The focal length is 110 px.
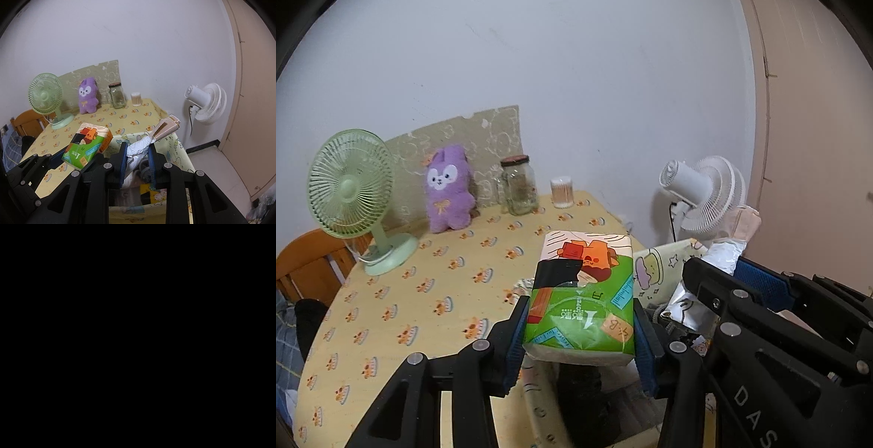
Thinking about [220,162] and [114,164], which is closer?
[114,164]

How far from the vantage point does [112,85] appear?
1.783ft

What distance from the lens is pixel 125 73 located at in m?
0.625

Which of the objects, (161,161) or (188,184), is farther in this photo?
(161,161)

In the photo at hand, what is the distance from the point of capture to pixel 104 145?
0.454 feet

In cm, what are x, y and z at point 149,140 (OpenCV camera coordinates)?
(1.2, 2.3, 11.0)

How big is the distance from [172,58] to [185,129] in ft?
1.996

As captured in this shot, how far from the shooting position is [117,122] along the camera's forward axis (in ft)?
1.544

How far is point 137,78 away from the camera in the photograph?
0.646 metres

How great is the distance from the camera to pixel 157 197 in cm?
15.1

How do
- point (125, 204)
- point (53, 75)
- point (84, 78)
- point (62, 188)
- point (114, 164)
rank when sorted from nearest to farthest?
point (62, 188)
point (114, 164)
point (125, 204)
point (53, 75)
point (84, 78)

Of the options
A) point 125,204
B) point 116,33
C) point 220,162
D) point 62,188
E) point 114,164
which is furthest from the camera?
point 220,162

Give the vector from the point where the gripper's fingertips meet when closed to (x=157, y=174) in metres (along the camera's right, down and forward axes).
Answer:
(0.014, 0.006, -0.057)

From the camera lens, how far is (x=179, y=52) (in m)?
0.571

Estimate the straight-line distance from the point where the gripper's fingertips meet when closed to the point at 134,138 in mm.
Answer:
93

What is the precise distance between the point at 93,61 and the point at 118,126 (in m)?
0.458

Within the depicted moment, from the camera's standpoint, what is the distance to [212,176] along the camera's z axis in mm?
767

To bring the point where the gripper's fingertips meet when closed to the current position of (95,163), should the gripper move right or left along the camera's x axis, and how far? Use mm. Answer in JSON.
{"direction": "left", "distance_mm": 50}

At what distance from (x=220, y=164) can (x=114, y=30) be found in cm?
155.2

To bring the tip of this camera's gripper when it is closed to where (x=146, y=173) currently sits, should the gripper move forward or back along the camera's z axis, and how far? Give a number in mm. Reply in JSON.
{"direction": "forward", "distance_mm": 50}

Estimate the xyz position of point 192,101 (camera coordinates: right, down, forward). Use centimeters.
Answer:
(33.4, -10.7, 57.8)

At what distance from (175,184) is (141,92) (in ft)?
2.208

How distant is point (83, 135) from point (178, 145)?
159 mm

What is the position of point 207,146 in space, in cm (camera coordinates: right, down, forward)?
(86.7, 34.5, 107.9)

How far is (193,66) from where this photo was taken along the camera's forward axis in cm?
62.1

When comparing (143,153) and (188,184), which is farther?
(143,153)

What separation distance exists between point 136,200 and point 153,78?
66.0 cm
